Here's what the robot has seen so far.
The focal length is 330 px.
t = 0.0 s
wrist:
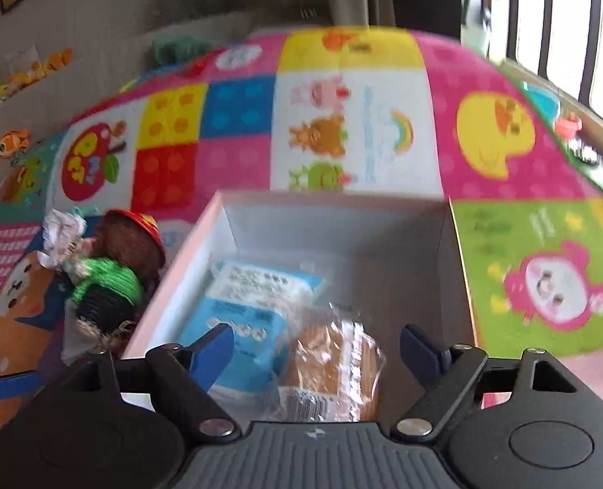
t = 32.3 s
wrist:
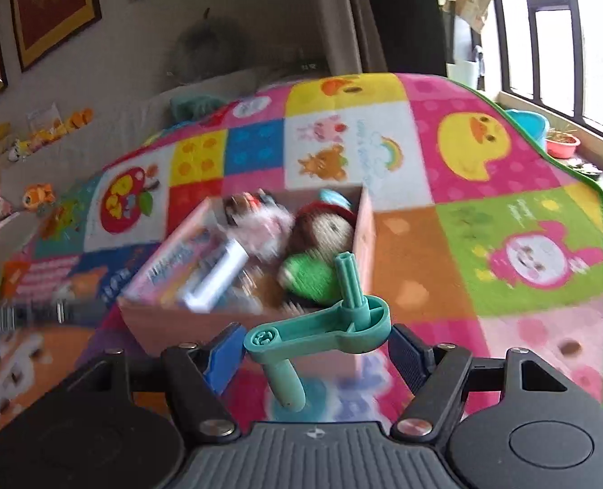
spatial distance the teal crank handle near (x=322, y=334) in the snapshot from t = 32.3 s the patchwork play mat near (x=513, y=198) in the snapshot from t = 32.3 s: 14.9 in.
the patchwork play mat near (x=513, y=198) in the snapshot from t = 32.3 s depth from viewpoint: 14.6 in.
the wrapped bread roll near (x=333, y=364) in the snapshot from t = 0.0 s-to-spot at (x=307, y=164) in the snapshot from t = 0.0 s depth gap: 8.3 in.
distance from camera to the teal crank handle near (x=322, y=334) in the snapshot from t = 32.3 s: 4.7 in.
